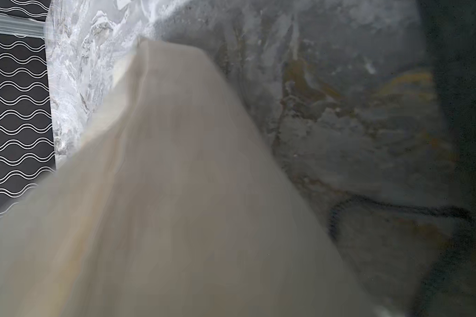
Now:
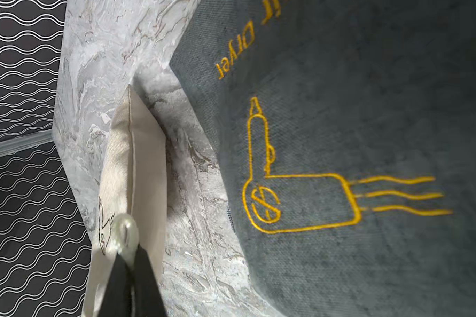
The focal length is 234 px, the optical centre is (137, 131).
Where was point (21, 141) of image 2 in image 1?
[4, 22]
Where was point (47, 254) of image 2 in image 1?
[3, 161]
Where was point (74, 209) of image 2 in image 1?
[47, 125]
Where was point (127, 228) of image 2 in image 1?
moved
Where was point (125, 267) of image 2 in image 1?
on the gripper
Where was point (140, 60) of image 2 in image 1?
out of view
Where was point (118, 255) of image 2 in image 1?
moved
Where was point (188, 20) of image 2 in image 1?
out of view
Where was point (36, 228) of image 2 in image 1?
out of view
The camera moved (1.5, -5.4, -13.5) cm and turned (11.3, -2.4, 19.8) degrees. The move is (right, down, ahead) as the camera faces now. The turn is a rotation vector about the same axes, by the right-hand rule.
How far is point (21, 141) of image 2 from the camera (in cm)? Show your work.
Match in image 1: (4, 22)
Lens distortion: small, but non-square pixels can throw off triangulation
Depth by eye ≈ 87.6 cm
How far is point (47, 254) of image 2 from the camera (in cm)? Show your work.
Match in image 1: (3, 161)
Lens distortion: small, but non-square pixels can throw off triangulation
Depth by eye ≈ 75.6 cm
